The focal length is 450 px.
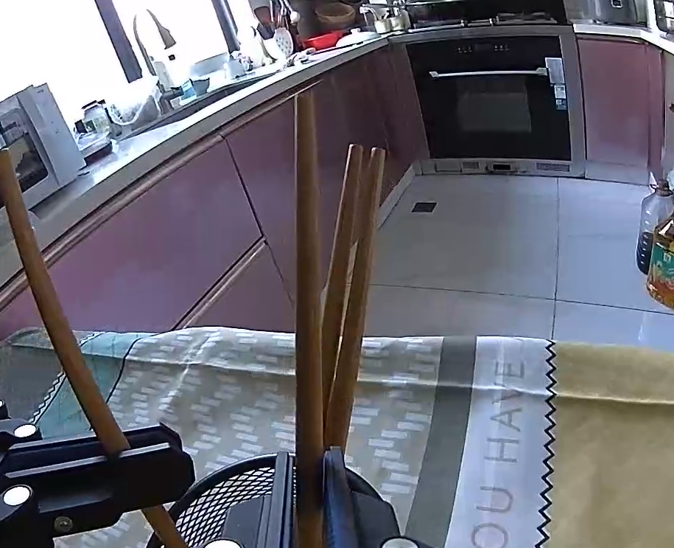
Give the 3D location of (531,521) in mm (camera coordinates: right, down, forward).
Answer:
(102, 119, 188)

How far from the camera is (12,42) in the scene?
1.07 metres

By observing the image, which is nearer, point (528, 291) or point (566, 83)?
point (528, 291)

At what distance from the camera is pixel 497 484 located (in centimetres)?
21.1

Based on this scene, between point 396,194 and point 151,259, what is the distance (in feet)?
5.03

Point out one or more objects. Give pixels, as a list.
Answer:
- black mesh holder (225, 493)

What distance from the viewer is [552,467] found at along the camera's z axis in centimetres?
20.9

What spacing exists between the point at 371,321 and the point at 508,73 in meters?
1.39

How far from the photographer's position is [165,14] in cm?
172.4

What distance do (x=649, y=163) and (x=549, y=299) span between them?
113.5 cm

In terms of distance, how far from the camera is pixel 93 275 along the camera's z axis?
0.76 m

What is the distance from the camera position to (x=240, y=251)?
1160 millimetres

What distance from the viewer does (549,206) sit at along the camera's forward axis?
6.192ft

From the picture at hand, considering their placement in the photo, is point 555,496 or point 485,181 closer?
point 555,496

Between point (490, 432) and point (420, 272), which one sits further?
point (420, 272)

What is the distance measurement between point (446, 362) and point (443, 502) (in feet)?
0.31

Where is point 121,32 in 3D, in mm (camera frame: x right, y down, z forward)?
(-825, -1018, 1496)

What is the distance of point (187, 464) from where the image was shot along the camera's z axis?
0.369 ft
